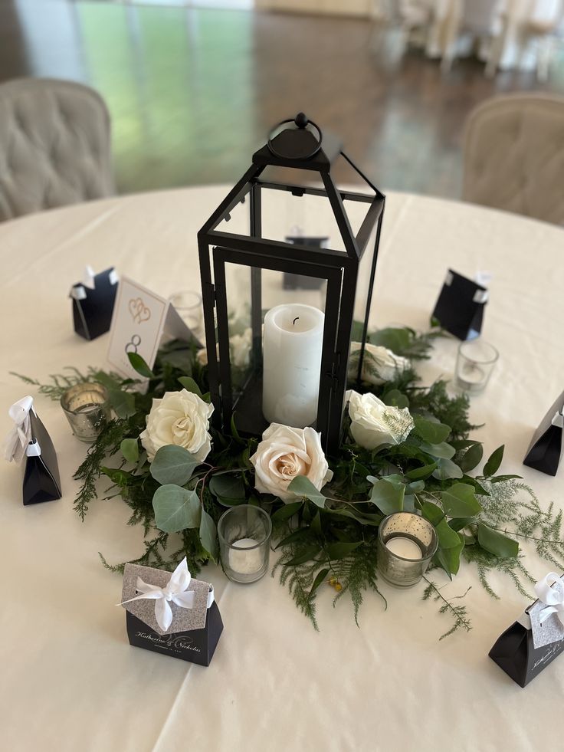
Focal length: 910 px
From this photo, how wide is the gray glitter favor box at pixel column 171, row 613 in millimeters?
88
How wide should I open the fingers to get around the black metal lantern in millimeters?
194
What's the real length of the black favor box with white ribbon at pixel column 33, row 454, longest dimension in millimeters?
123
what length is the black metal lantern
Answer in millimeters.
370
